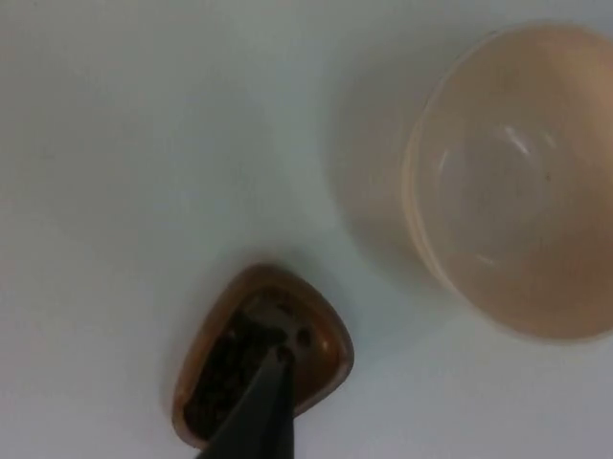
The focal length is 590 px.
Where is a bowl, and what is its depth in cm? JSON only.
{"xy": [513, 182], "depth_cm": 33.2}
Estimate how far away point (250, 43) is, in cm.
30.8
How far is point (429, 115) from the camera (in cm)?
32.3
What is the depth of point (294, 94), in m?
0.311
